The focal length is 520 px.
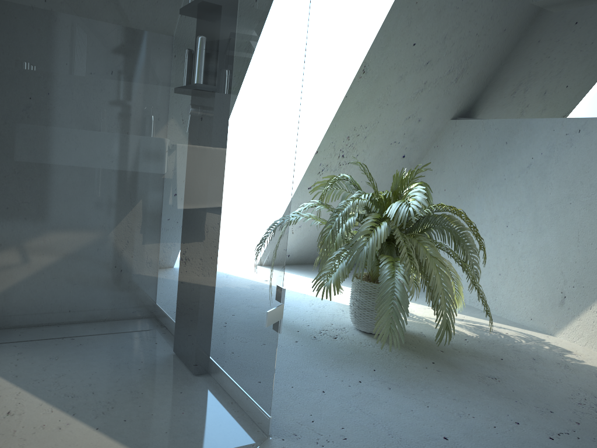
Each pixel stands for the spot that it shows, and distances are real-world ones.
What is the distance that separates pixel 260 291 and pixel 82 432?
2.03 ft

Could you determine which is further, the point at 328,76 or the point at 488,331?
the point at 328,76

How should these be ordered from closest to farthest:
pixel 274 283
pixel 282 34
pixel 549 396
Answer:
pixel 282 34 → pixel 274 283 → pixel 549 396

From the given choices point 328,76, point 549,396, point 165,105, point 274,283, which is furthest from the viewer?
point 328,76

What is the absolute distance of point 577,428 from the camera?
1.84m

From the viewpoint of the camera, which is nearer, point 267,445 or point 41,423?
point 41,423

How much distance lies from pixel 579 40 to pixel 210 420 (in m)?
2.94

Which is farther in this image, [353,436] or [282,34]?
[353,436]

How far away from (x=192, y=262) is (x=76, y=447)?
39cm

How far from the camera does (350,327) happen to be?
2.73 meters

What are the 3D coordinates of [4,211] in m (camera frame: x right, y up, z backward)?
(-0.38, 0.02, -0.67)

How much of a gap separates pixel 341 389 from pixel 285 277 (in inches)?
70.9

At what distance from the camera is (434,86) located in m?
3.32

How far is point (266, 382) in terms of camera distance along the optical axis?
1.51m

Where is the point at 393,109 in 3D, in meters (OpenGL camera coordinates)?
(0.61, 0.74, -3.34)

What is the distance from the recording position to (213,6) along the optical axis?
1015mm

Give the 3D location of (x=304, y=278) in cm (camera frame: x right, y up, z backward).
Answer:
(4, -40, -375)

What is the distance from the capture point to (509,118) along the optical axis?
3.35 metres

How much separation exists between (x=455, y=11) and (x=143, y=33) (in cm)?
255

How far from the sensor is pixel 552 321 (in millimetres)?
2942

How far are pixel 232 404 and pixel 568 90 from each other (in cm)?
273

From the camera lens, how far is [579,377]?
233 cm

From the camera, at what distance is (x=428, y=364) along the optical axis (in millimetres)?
2314
